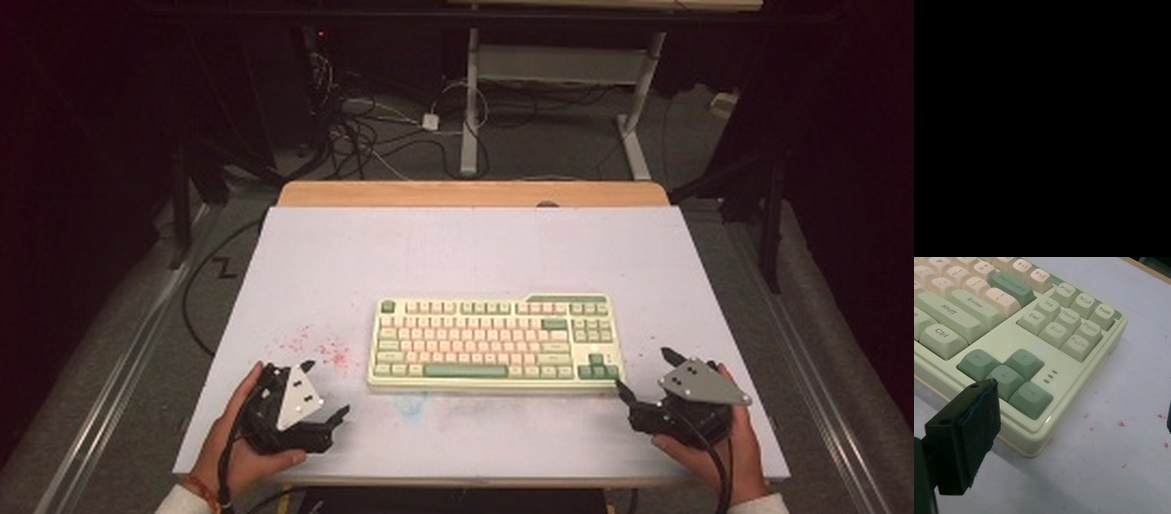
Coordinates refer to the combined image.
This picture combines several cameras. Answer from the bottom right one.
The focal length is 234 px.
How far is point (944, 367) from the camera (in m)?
0.135
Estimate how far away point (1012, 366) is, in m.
0.143
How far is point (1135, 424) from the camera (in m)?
0.176
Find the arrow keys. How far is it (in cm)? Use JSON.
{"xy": [1012, 377], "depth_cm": 13.4}
